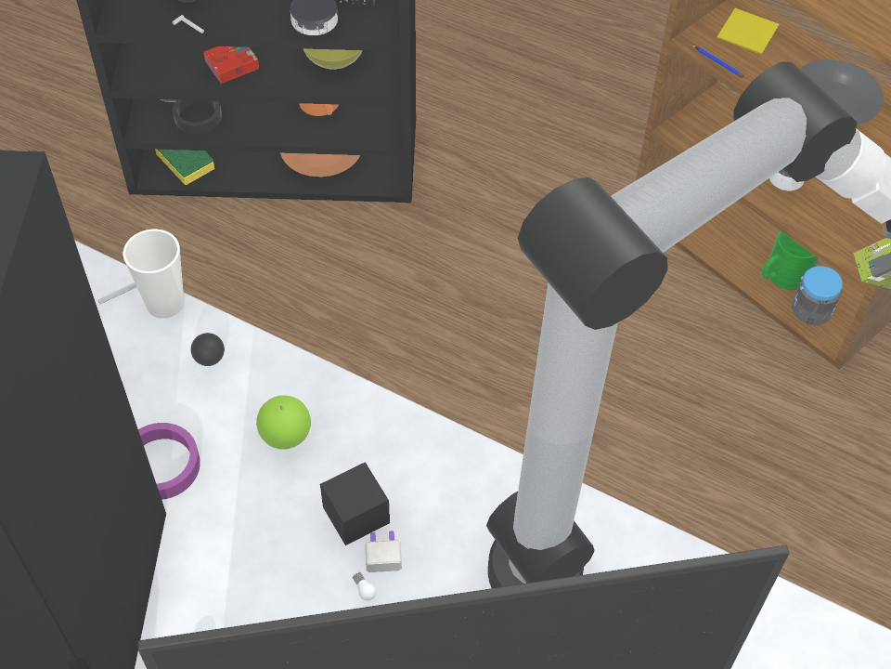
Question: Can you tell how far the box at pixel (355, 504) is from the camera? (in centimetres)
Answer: 158 cm

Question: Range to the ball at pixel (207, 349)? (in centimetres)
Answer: 172 cm

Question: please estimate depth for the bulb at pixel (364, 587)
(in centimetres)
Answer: 156 cm

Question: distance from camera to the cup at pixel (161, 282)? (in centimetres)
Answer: 172 cm

